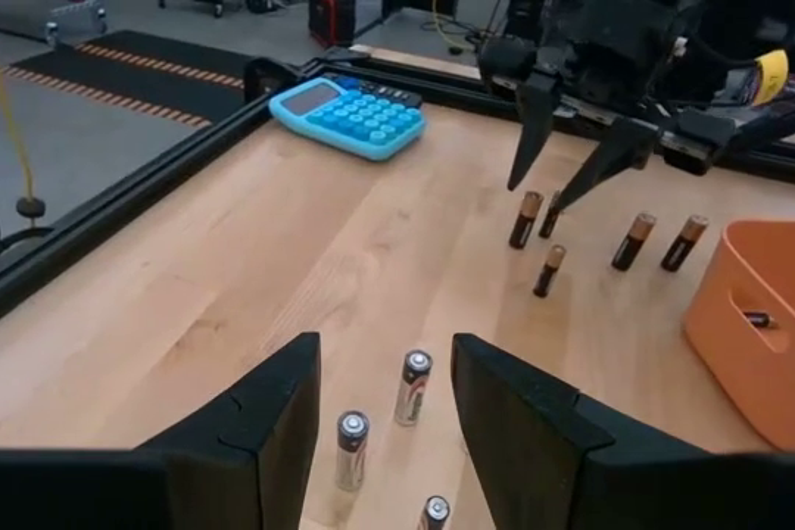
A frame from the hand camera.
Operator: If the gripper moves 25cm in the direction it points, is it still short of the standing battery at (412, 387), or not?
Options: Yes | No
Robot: No
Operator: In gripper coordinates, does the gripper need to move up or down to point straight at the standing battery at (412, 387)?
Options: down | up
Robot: down
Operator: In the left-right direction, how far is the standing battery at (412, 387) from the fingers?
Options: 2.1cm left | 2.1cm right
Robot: 2.1cm right
